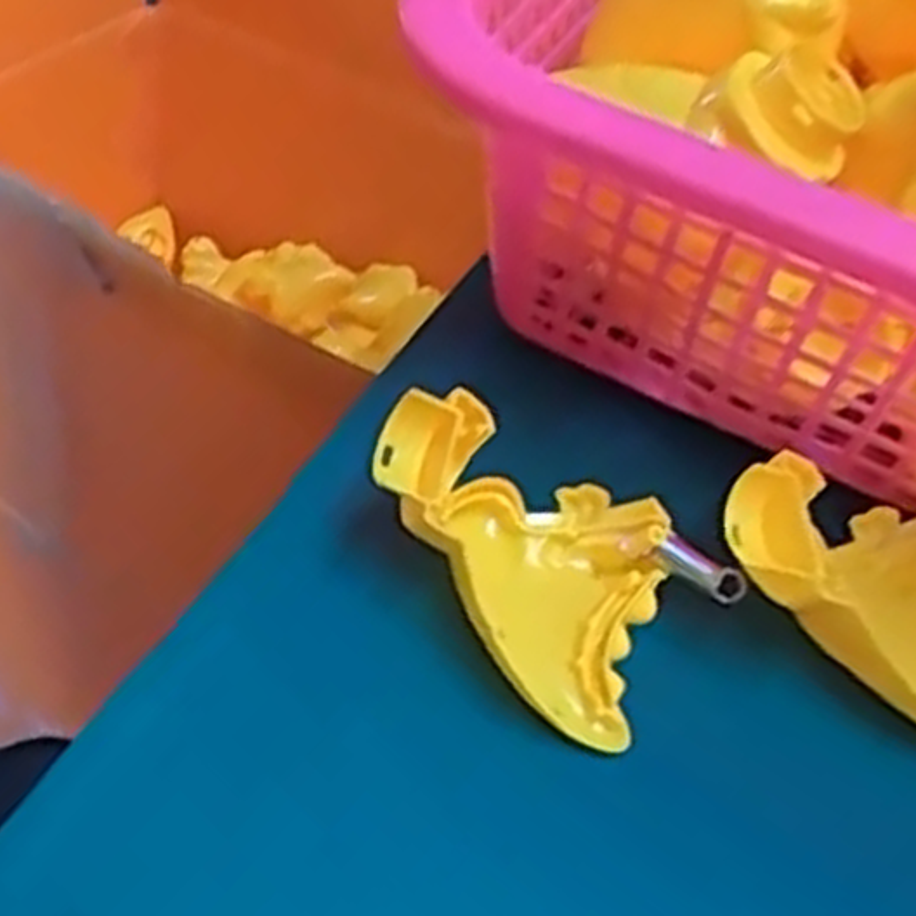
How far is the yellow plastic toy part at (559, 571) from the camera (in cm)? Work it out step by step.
Endpoints: (411, 388), (623, 751)
Actual size: about 8.9 cm
Size in pixels = sqrt((623 - 411)^2 + (751 - 388)^2) = 420 px
Focal length: about 1330 px
Depth = focal length * actual size / size in pixels = 1330 * 8.9 / 420 = 28.2 cm
